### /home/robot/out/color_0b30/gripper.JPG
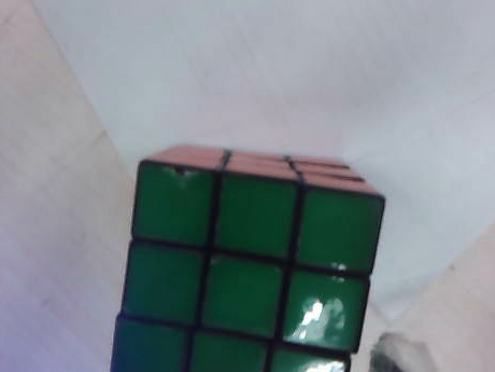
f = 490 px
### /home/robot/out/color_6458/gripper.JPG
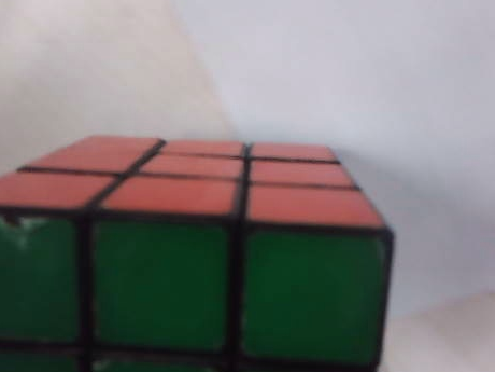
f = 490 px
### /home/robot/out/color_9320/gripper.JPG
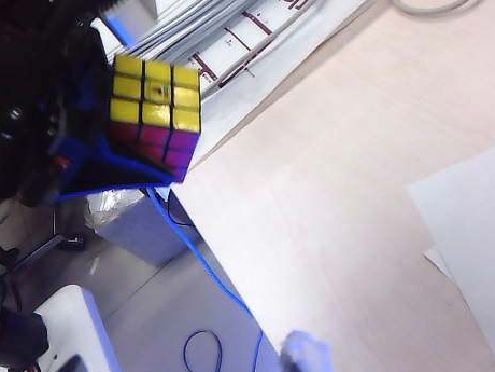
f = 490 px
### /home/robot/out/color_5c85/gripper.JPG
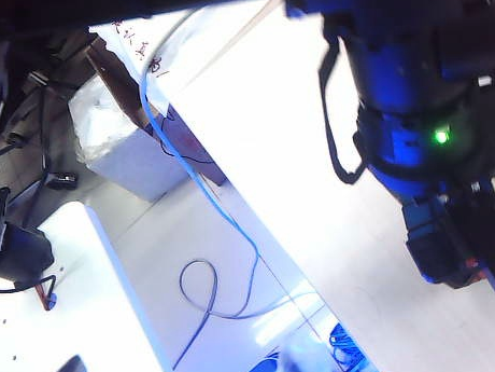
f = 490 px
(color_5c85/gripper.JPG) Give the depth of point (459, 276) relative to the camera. Looking through the camera, point (459, 276) is about 25.9 centimetres away.
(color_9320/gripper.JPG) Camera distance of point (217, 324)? From the look of it, point (217, 324) is 134.8 centimetres from the camera.
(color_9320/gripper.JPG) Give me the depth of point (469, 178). Point (469, 178) lies at roughly 43.5 centimetres from the camera.
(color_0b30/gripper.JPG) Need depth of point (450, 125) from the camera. Point (450, 125) sits 16.7 centimetres from the camera.
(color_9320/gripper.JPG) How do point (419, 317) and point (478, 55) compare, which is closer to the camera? Of point (478, 55) and point (419, 317), the one nearer the lens is point (419, 317).
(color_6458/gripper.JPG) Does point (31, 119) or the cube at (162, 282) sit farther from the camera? Seen from the camera, of point (31, 119) and the cube at (162, 282) the further one is point (31, 119).
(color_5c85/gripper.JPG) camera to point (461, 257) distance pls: Measured from the camera, point (461, 257) is 25.8 centimetres away.
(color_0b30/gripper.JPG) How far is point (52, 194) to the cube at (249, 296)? The 3D distance between point (52, 194) and the cube at (249, 296) comes to 9.5 centimetres.
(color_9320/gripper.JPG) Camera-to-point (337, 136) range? The estimated depth of point (337, 136) from the camera is 52.5 centimetres.
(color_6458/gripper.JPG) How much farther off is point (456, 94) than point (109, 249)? Compared with point (109, 249), point (456, 94) is farther from the lens by 4.7 centimetres.
